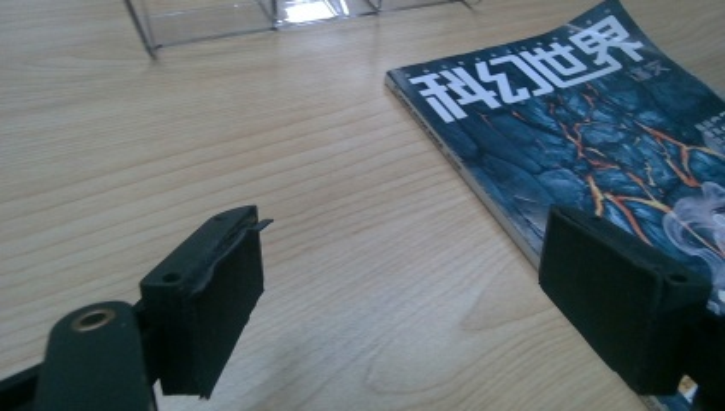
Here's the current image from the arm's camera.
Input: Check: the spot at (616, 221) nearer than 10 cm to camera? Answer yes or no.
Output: No
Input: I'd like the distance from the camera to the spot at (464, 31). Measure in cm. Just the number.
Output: 27.1
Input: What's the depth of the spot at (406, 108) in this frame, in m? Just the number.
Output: 0.212
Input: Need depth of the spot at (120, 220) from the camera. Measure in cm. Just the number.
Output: 15.2
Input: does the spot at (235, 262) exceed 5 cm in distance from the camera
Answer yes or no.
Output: Yes
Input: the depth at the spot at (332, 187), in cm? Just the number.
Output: 17.3
